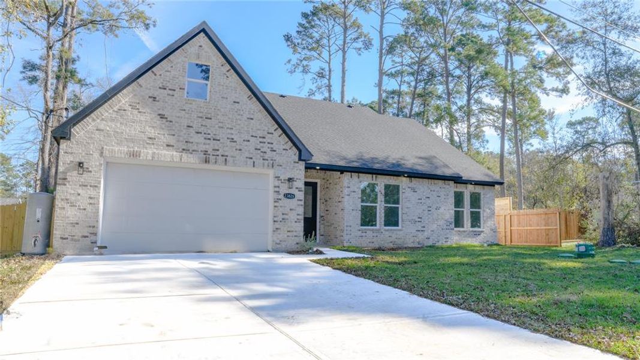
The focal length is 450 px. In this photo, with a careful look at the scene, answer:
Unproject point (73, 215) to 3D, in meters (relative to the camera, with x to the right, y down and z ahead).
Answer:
(-5.87, 0.85, 10.73)

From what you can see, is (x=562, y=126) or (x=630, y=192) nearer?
(x=630, y=192)

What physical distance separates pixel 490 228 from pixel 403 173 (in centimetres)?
561

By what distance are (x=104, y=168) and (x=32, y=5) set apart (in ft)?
14.3

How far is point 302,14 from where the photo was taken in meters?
32.3

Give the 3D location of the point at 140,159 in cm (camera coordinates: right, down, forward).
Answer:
(-452, -51, 1135)

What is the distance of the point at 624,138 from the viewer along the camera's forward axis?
1013 inches

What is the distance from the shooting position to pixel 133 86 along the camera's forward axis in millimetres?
11414

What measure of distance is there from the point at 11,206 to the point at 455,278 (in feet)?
36.2

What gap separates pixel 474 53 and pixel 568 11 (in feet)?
26.2

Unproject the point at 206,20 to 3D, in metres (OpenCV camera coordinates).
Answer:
(-3.15, -4.45, 12.52)

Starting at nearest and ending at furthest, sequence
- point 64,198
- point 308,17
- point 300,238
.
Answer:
point 64,198
point 300,238
point 308,17

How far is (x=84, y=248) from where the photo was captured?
10758mm

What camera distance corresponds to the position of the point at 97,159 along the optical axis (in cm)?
1102

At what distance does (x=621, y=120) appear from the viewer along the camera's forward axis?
83.7ft

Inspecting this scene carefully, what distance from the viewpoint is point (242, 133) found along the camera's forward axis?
1251 centimetres

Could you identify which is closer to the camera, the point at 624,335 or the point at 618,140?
the point at 624,335

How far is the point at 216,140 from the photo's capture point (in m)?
12.2

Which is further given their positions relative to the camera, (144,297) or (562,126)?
(562,126)

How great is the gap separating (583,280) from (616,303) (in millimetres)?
2104

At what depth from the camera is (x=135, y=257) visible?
1035 centimetres

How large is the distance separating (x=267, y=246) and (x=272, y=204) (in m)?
1.21

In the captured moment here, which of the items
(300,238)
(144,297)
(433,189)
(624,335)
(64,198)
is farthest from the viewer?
(433,189)
